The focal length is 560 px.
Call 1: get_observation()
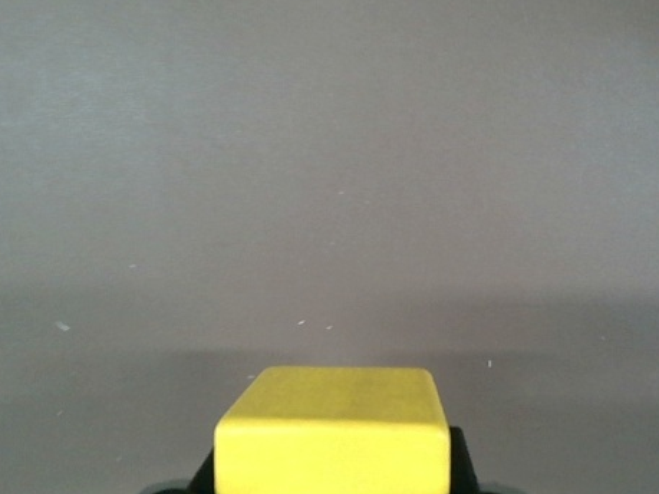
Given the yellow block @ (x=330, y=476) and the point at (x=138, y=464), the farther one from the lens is the point at (x=138, y=464).
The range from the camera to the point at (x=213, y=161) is 25.9 centimeters.
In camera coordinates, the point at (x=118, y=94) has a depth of 26.0 centimeters.
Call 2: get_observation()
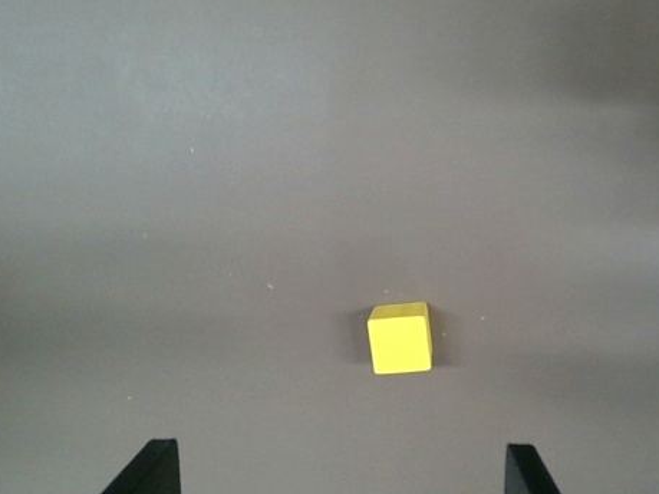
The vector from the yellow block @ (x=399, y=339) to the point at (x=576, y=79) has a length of 26.4 centimeters.
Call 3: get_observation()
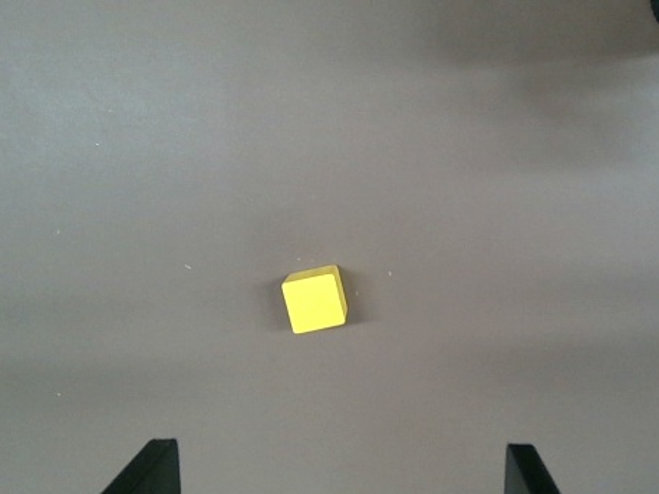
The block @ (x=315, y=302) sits 51.0 centimeters from the camera.
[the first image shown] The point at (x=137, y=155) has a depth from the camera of 26.2 centimeters.
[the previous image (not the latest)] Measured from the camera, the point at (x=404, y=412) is 52.8 centimeters away.
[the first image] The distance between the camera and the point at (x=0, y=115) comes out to 26.5 centimeters.
